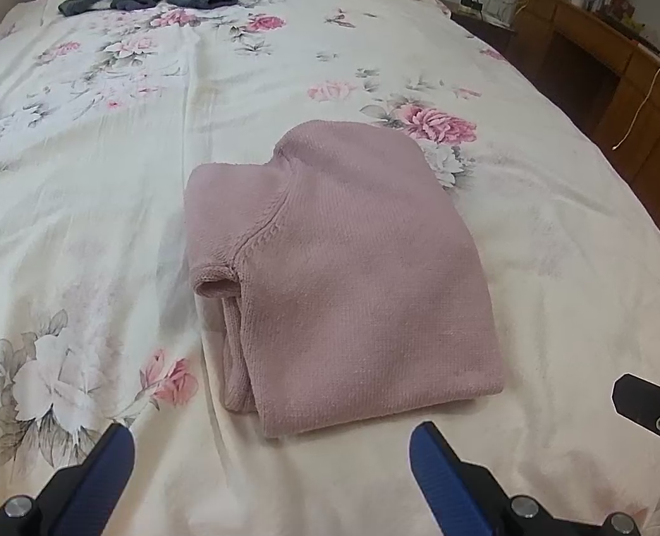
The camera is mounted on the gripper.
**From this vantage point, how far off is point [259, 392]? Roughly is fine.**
9 in

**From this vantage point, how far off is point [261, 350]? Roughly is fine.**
10 in

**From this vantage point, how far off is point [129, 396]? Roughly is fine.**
10 in

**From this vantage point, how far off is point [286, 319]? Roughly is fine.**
10 in

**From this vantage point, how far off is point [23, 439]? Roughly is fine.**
8 in

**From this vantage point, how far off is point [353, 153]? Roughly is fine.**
14 in

